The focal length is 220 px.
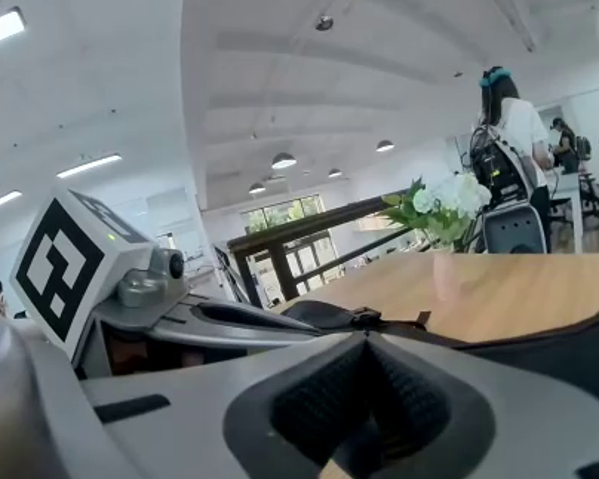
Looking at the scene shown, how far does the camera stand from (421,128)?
5026 millimetres

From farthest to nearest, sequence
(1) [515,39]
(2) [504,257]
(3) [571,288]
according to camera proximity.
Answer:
(1) [515,39] → (2) [504,257] → (3) [571,288]

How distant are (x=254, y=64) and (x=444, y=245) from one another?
4202mm

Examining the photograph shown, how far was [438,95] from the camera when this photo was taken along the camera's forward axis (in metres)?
4.511

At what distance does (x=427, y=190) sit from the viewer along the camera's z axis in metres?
0.356

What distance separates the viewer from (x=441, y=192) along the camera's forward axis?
0.334m

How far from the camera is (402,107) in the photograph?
5177 mm

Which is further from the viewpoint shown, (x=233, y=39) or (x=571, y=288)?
(x=233, y=39)

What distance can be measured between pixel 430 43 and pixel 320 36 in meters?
2.180

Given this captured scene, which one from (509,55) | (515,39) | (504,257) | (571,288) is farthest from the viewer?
(509,55)

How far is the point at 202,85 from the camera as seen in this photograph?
1.461 metres

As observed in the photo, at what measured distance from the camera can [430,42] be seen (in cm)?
279.7

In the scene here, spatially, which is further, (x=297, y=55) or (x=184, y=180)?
(x=184, y=180)

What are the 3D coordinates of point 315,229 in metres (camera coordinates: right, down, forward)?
(0.067, -0.046, 1.001)

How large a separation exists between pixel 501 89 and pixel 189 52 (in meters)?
1.840

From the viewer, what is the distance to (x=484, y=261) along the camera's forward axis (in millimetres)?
505

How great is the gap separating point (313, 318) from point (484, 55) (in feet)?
20.538

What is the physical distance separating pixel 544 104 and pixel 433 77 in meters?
2.791

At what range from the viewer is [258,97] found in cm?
417.2

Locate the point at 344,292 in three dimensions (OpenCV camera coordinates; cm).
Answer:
(14.1, 17.5, 71.0)

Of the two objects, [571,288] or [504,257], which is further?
[504,257]

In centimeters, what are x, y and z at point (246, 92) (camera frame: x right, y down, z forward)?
(-115.2, -277.3, 395.0)

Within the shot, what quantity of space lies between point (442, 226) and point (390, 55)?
15.743ft
